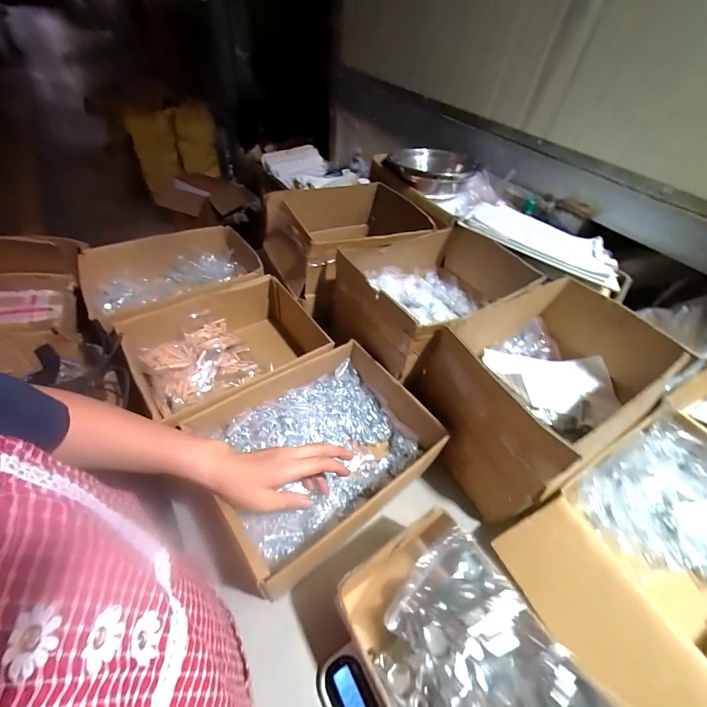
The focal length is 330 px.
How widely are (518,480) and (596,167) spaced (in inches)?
27.54

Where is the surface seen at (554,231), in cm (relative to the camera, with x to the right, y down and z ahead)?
(47.8, -29.2, 77.8)

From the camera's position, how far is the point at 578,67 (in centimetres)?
66.7

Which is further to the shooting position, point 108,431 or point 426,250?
point 426,250

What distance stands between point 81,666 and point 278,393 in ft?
1.244

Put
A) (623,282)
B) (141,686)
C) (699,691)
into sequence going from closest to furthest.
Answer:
(141,686)
(699,691)
(623,282)

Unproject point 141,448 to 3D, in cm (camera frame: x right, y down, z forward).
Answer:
(-24.2, 10.9, 37.3)

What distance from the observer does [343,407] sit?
0.590 metres

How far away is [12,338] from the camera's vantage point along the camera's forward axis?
2.157 feet

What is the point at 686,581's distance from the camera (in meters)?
0.484

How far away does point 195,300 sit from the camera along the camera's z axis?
63.3cm

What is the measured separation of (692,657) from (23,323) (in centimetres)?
114.3

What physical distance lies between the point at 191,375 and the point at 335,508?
13.28 inches

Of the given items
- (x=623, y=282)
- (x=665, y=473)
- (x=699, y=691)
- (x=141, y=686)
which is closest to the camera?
(x=141, y=686)

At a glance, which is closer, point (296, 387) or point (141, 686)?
point (141, 686)

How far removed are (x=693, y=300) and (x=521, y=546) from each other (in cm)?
64.3

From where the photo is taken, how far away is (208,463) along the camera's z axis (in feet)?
1.253

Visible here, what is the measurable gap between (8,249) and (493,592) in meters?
1.213

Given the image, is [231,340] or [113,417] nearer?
[113,417]

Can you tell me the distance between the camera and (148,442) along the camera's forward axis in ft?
1.240

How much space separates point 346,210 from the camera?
2.691 feet

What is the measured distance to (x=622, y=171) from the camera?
66.5cm

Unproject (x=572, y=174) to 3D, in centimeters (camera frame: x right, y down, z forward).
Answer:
(49.7, -40.7, 74.1)
